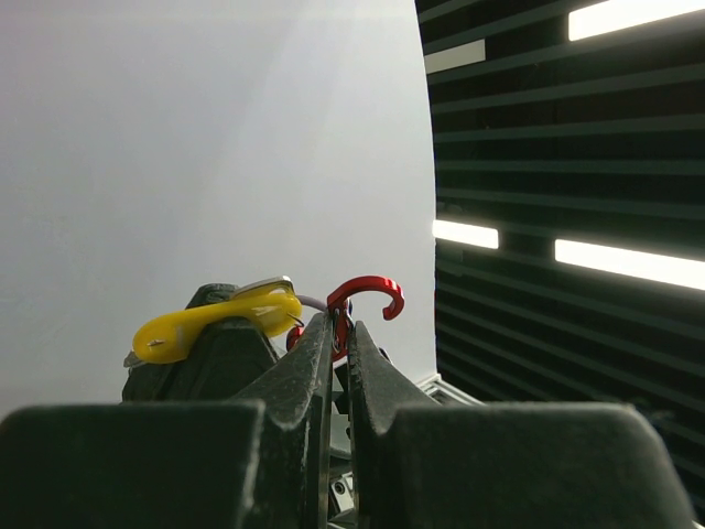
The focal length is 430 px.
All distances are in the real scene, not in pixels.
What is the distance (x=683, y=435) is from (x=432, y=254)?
7.834 ft

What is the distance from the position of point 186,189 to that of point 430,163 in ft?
1.610

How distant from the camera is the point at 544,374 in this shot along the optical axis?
3017 mm

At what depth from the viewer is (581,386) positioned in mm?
2799

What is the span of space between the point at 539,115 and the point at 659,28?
2.235 feet

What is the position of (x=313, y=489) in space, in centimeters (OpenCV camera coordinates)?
(-0.5, 3.3, 6.4)

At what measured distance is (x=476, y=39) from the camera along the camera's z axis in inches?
90.70

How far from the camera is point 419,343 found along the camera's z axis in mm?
992

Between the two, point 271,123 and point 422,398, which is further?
point 271,123

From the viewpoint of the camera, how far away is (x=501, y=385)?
3339mm

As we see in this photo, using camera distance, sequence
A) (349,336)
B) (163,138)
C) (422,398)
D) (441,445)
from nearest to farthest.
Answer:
(441,445), (422,398), (349,336), (163,138)

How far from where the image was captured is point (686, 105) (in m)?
1.707

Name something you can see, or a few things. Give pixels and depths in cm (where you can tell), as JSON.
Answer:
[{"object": "yellow key", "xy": [166, 336], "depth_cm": 12.5}, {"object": "red keyring", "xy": [362, 282]}]

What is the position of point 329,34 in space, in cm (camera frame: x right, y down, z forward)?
(-2.4, -38.7, 71.2)

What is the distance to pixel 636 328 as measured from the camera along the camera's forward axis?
2.392 metres

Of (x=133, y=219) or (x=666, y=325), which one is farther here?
(x=666, y=325)

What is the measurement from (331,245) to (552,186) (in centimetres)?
207.1

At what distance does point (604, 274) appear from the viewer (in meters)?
2.346
